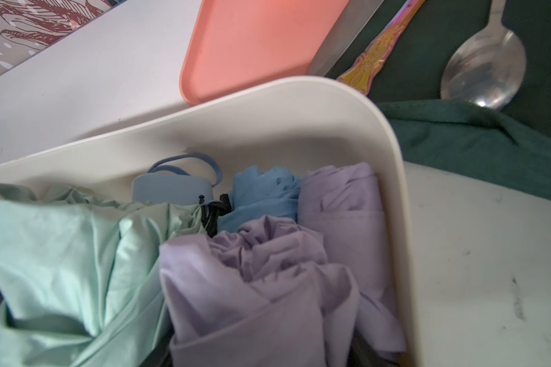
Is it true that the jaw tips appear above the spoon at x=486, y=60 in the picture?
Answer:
no
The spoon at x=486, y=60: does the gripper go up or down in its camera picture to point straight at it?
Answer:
up
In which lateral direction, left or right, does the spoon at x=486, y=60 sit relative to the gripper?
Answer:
right
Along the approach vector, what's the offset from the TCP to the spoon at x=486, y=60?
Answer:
approx. 100 millimeters
